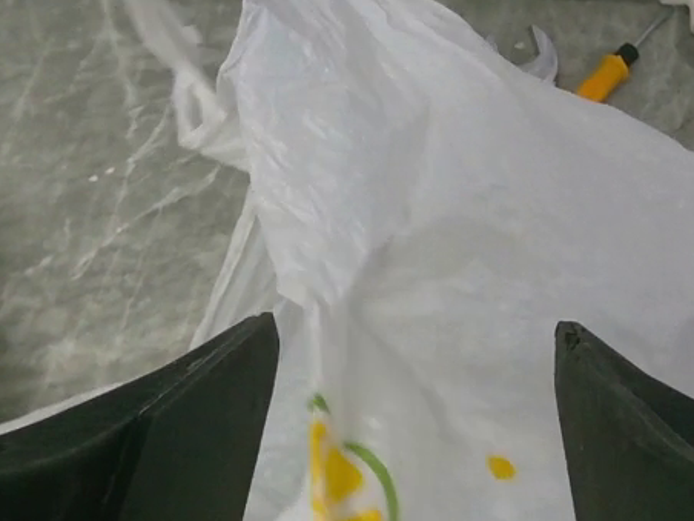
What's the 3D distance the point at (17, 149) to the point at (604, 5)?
374mm
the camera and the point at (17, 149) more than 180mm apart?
Yes
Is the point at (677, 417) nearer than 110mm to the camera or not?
Yes
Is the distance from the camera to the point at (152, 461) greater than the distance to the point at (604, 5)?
No
